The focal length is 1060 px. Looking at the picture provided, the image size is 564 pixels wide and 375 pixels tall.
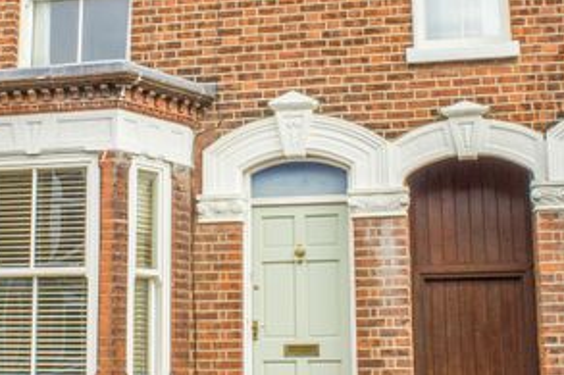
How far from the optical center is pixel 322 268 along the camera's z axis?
944 centimetres

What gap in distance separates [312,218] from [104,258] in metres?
1.97

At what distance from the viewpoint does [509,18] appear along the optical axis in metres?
9.48

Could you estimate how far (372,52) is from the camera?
377 inches

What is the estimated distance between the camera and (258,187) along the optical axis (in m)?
9.64

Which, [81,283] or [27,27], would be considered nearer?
[81,283]

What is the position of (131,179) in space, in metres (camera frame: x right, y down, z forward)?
(-1.28, -0.07, 8.92)

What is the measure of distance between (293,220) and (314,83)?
126 cm

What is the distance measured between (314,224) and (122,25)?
9.00 ft

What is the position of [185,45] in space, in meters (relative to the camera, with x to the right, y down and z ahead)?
(-0.91, -1.34, 9.89)

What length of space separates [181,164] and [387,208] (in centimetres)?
187

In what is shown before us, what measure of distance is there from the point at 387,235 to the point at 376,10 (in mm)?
2086

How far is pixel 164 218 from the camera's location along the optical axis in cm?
926

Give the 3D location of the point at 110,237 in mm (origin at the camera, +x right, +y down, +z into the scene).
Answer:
(-1410, 412, 8649)

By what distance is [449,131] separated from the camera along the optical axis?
9234 millimetres

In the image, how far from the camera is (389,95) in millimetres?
9460

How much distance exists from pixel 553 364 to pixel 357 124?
2.60 meters

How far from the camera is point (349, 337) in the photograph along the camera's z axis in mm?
9240

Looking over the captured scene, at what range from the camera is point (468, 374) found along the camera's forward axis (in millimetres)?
9182
